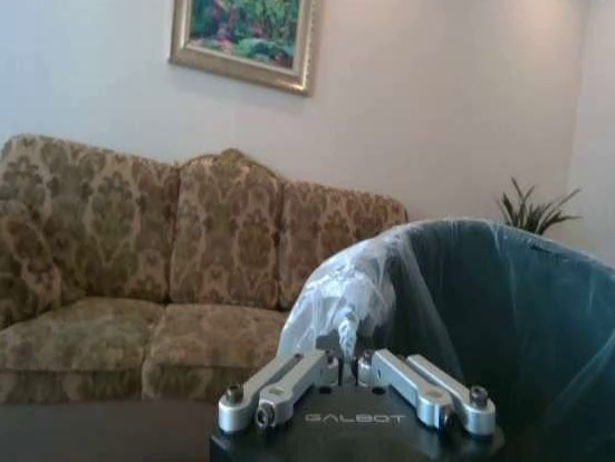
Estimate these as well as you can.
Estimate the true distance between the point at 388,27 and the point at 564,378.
Around 7.9 ft.
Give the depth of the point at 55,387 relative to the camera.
3.7 ft or so.
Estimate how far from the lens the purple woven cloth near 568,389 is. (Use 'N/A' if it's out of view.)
N/A
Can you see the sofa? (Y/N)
Y.
